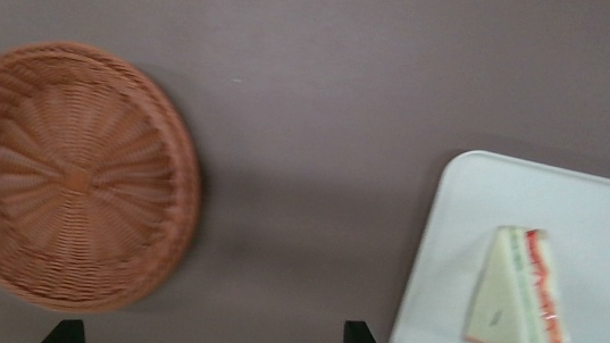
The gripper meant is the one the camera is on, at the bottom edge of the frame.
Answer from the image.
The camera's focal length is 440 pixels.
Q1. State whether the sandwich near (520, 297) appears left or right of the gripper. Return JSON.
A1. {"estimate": "right"}

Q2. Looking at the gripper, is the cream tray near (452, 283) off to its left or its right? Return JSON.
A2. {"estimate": "right"}

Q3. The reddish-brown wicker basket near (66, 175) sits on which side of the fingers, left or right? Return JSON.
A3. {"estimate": "left"}

